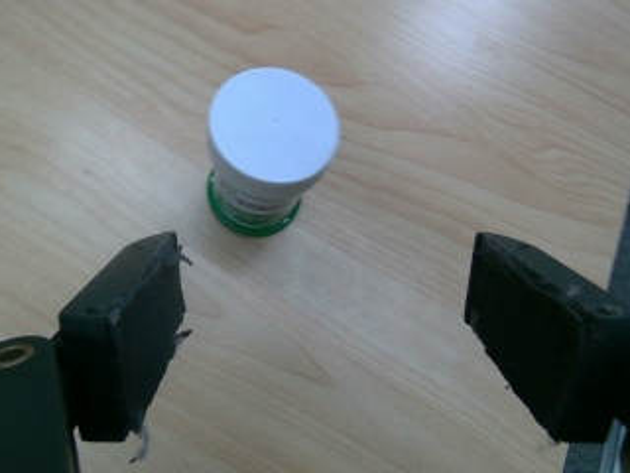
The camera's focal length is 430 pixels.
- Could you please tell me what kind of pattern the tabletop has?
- Wood grain
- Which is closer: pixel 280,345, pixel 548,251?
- Pixel 280,345.
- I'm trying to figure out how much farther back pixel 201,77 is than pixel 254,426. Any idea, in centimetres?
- 3.7 centimetres.
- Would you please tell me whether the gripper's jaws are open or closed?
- Open
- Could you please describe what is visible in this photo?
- A small container with a round white lid and a green base stands on a light wooden surface. Two dark gripper fingers, with some frayed edges, reach in from the lower left and lower right. A strip of dark grey is visible along the right edge.
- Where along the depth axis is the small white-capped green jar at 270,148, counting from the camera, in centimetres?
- 12.6 centimetres.
